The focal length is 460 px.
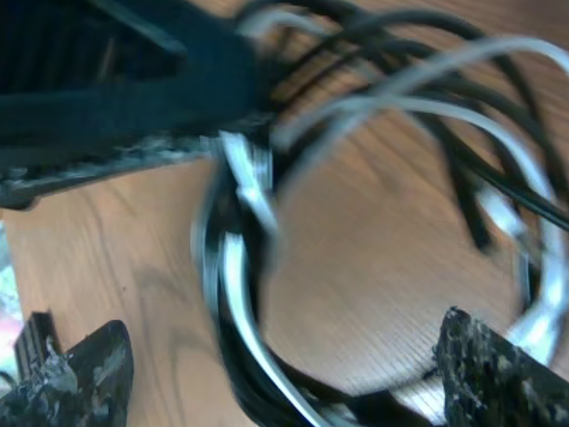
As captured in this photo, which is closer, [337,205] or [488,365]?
[488,365]

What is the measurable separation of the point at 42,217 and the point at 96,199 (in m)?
0.174

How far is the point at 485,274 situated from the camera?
0.252 m

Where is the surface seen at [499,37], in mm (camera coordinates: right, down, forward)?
(133, -109, 281)

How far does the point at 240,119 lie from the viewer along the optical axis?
0.080 meters

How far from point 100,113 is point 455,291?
9.14 inches

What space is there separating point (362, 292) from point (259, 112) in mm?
237

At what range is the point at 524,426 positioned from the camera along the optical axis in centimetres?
6.5

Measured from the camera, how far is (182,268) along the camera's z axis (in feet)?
1.427

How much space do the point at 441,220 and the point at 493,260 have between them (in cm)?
3.8

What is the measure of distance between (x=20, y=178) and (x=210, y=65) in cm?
5.1

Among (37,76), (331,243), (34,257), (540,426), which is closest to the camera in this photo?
(540,426)

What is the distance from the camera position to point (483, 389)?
0.077 meters

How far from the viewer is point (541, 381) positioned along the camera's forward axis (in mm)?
70

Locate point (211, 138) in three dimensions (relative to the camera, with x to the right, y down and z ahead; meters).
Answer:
(-0.014, -0.014, 0.087)

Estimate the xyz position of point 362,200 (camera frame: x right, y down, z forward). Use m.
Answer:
(0.054, -0.009, 0.318)

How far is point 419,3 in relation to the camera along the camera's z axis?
329mm

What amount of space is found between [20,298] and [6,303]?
1.203ft

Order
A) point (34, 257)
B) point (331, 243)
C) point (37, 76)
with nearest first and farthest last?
point (37, 76), point (331, 243), point (34, 257)

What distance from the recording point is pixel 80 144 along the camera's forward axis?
78 millimetres

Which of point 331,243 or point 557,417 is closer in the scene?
point 557,417

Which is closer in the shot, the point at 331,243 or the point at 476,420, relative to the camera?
the point at 476,420

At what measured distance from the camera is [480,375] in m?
0.078
